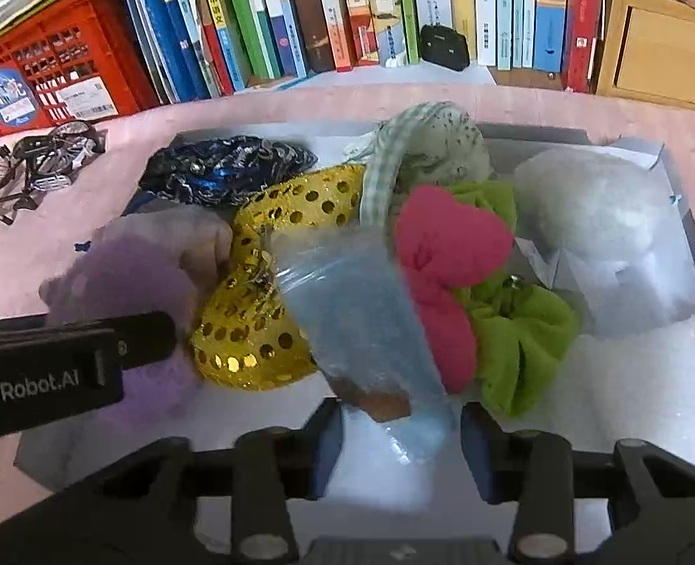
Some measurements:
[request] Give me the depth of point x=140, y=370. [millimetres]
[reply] 178 millimetres
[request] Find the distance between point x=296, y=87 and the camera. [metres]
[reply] 0.368 metres
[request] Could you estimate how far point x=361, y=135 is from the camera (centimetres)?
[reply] 26.9 centimetres
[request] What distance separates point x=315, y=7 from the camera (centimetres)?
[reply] 33.5 centimetres
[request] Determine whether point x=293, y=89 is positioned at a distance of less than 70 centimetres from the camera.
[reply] yes
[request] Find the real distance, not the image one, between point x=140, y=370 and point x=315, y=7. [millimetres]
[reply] 301 millimetres
